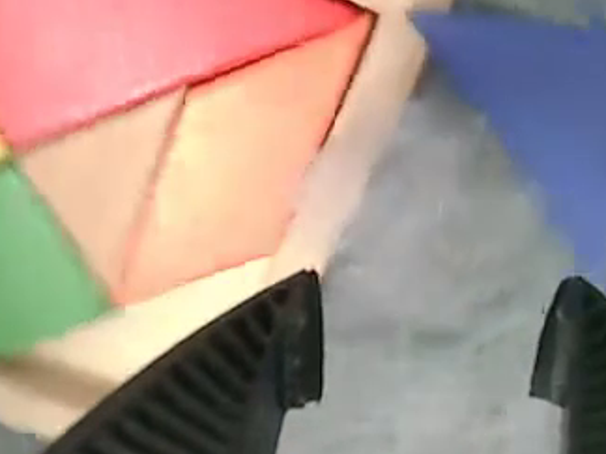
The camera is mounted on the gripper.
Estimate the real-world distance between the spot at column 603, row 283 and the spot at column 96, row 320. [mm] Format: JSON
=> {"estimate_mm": 100}
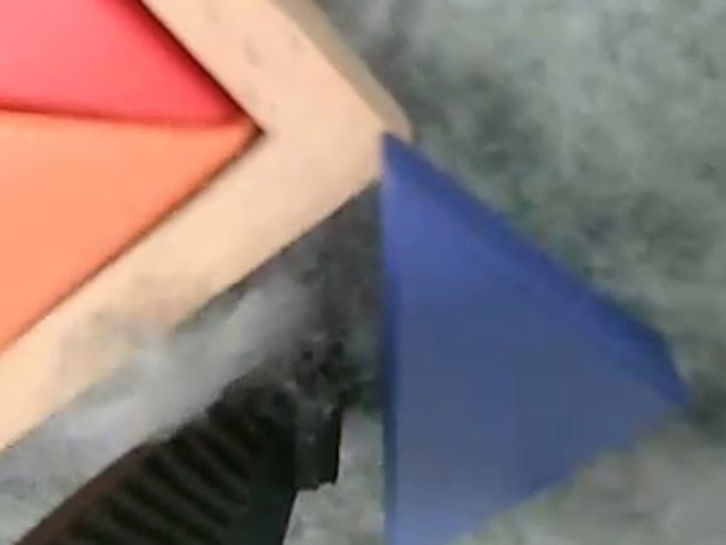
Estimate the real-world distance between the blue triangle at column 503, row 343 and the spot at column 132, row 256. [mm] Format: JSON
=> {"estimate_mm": 39}
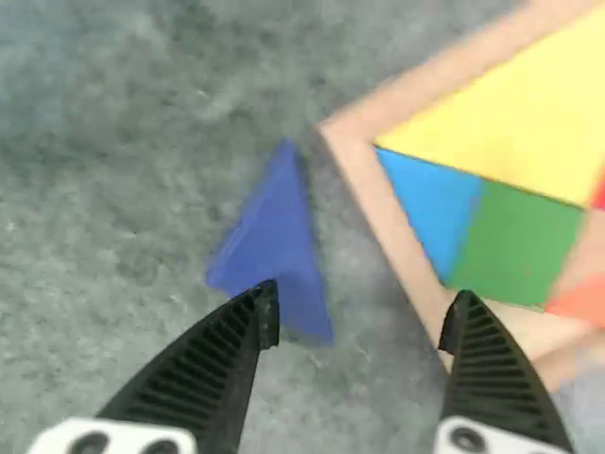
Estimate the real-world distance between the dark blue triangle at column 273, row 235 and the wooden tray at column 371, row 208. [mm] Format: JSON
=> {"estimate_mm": 31}
